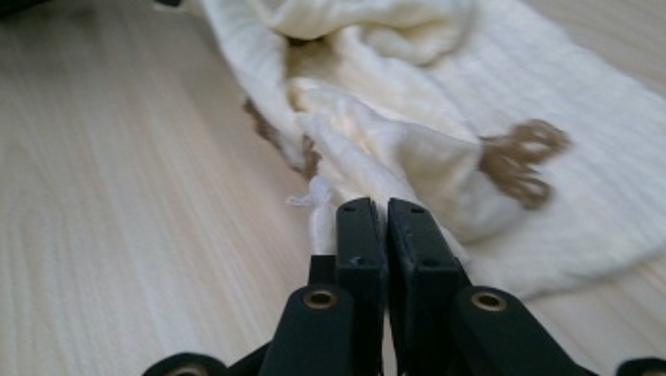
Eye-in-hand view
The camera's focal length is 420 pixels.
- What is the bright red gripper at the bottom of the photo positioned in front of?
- The gripper is black, not red, and it is positioned in front of a cream-coloured cloth.
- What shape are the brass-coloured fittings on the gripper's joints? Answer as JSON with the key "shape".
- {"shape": "round"}
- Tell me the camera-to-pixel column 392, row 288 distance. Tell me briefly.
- Somewhere near 0.083 meters.
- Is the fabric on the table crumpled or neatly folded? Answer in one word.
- Crumpled
